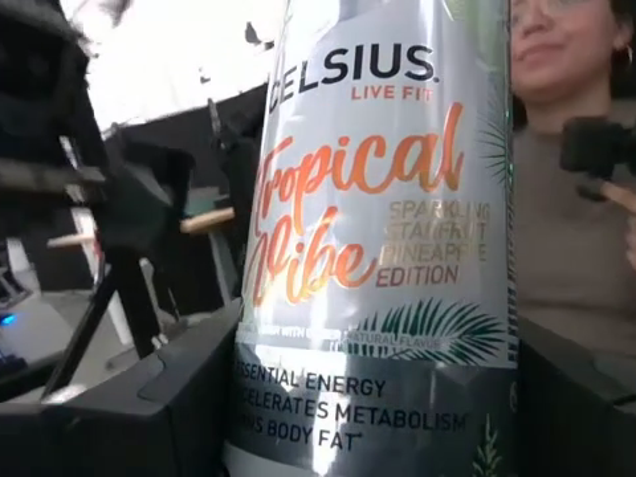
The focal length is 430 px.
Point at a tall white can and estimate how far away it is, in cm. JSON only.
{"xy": [374, 395], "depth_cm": 6.4}
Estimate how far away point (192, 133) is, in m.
3.295
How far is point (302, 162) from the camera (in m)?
0.077
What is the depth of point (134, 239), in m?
0.217
